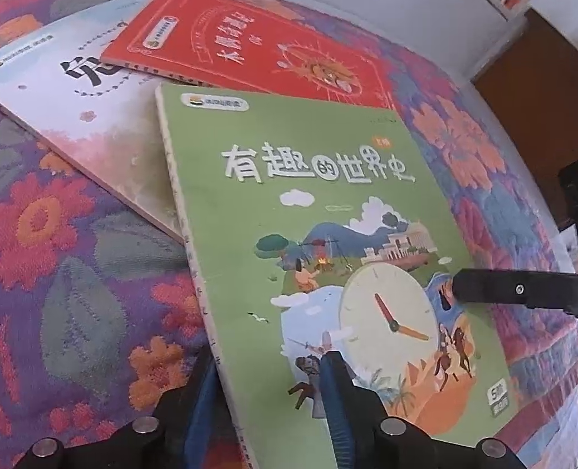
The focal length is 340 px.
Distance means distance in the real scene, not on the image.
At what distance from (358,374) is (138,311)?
9.0cm

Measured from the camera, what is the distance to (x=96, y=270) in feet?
0.359

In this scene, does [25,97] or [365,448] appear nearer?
[365,448]

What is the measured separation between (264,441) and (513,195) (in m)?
0.388

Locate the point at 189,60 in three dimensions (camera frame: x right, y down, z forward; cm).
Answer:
(-5.7, -10.6, 18.0)

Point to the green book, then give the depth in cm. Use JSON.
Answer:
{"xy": [326, 247], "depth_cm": 15.2}

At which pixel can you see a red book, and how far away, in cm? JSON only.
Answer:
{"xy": [248, 47], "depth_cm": 21.8}

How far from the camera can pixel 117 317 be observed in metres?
0.105

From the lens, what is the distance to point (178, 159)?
0.138 metres

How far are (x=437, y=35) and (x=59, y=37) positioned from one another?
0.591 m

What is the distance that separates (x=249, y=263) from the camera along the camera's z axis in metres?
0.131

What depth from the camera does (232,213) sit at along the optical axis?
13.8 cm

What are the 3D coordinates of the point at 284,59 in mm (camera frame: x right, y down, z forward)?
(-2, -130, 230)

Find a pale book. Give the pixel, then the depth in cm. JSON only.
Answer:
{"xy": [76, 107], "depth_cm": 13.6}

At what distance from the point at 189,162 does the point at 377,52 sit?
1.064 ft

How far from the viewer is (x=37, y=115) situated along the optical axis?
4.88 inches

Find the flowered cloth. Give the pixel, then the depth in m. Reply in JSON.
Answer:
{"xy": [37, 291], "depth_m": 0.094}

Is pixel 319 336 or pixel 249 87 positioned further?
pixel 249 87

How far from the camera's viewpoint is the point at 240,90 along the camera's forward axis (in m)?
0.185

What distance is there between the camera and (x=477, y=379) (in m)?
0.158

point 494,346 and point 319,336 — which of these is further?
point 494,346
